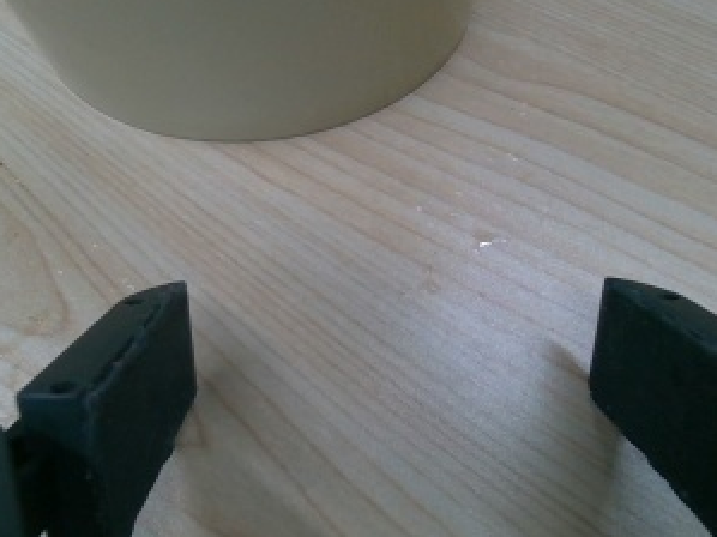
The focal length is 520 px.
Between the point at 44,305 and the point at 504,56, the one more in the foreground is the point at 44,305.
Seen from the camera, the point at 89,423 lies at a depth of 55 millimetres.
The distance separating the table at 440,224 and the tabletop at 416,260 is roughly 11 millimetres.
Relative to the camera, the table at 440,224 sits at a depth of 121 millimetres.
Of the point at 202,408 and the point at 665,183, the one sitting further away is the point at 665,183.
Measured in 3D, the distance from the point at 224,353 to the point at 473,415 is 51 millimetres.
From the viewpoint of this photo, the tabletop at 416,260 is 116 millimetres away.
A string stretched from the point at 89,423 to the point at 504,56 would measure 140 millimetres.
